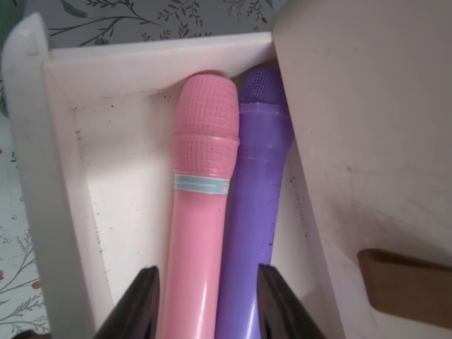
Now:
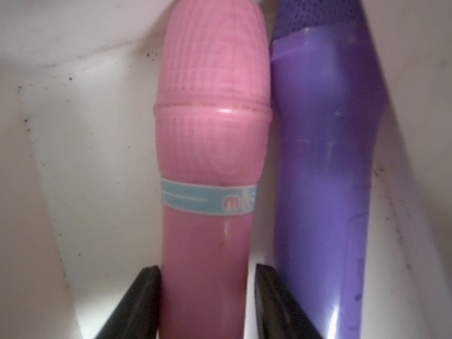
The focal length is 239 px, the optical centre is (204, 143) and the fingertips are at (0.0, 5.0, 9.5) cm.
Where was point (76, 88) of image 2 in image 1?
[116, 113]
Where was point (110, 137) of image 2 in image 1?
[137, 147]
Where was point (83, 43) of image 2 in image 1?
[134, 89]
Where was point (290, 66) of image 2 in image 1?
[248, 118]
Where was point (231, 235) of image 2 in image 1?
[217, 204]
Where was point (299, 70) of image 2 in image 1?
[252, 121]
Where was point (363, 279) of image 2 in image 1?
[273, 233]
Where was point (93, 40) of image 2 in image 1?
[140, 88]
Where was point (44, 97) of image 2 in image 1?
[92, 116]
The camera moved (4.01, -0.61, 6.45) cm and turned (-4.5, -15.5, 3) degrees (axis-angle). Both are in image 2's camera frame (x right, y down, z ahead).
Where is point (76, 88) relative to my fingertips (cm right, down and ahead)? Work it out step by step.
In image 1: (116, 113)
Lens distortion: small
With the camera's turn undone = (116, 113) rotated by (4.5, 15.5, -3) degrees = (182, 99)
Parallax in x = 182 − 76 = 106 px
Pixels from centre = 182 − 204 = -22 px
Depth = (focal length × move right − pixels from centre × move ahead) ÷ parallax = (239 × 4.01 − (-22) × 6.45) ÷ 106 = (958.39 − (-141.9)) ÷ 106 = 1100.29 ÷ 106 = 10.4 cm
Right of the camera ≈ -5.6 cm
Down from the camera ≈ -2.2 cm
From the fingertips = (right, down, depth) − fingertips = (-5.6, -2.2, 10.4) − (0.0, 5.0, 9.5) = (-5.6, -7.2, 0.9) cm
Would the fingertips close on that exact spot? no
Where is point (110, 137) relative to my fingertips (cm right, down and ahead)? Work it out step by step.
In image 1: (137, 147)
Lens distortion: small
With the camera's turn undone = (137, 147) rotated by (4.5, 15.5, -3) degrees = (203, 130)
Parallax in x = 203 − 110 = 93 px
Pixels from centre = 203 − 204 = -1 px
Depth = (focal length × move right − pixels from centre × move ahead) ÷ parallax = (239 × 4.01 − (-1) × 6.45) ÷ 93 = (958.39 − (-6.45)) ÷ 93 = 964.84 ÷ 93 = 10.4 cm
Right of the camera = (x − centre x) × depth ÷ focal length = (110 − 204) × 10.4 ÷ 239 = -4.1 cm
Down from the camera = (y − centre y) × depth ÷ focal length = (137 − 143) × 10.4 ÷ 239 = -0.3 cm
From the fingertips = (right, down, depth) − fingertips = (-4.1, -0.3, 10.4) − (0.0, 5.0, 9.5) = (-4.1, -5.3, 0.9) cm
Would the fingertips close on that exact spot? no
